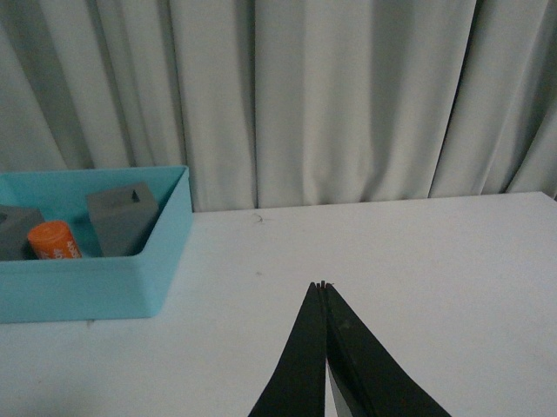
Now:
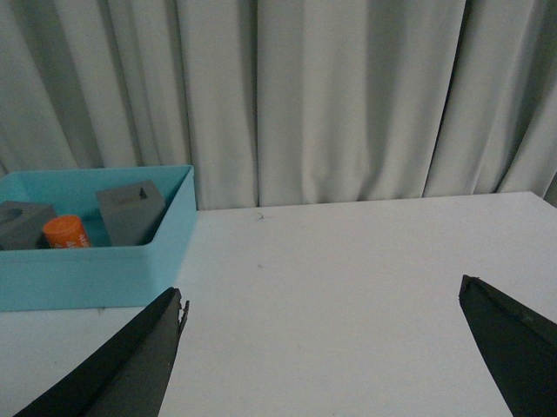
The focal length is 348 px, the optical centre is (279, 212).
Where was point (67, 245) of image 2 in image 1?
[54, 253]
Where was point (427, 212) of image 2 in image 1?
[434, 214]
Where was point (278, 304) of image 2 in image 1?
[277, 315]
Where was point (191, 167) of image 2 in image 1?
[185, 167]
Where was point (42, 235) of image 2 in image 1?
[27, 243]
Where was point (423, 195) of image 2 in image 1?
[429, 196]
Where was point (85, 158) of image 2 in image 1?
[75, 158]
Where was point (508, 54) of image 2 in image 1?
[523, 47]
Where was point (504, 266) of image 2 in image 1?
[516, 272]
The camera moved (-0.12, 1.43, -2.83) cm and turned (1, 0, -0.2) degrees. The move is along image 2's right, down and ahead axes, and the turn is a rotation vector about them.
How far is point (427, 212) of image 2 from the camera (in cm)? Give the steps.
Match in image 1: (434, 214)
Lens distortion: small
Without the rotation = (434, 214) rotated by (-1, 0, 0.2) degrees = (434, 221)
Shift in y = 221 - 212 = 9 px, too small to triangulate
Depth ≈ 63.8 cm
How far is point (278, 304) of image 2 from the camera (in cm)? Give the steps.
Match in image 1: (277, 315)
Lens distortion: small
Without the rotation = (277, 315) rotated by (-1, 0, 0.2) degrees = (277, 322)
Shift in y = 322 - 304 = 18 px
Pixels from centre = 322 - 212 = 110 px
Depth = (focal length * move down - pixels from centre * move ahead) / shift = (348 * 1.43 - 110 * (-2.83)) / 18 = (497.64 - (-311.3)) / 18 = 808.94 / 18 = 44.9 cm
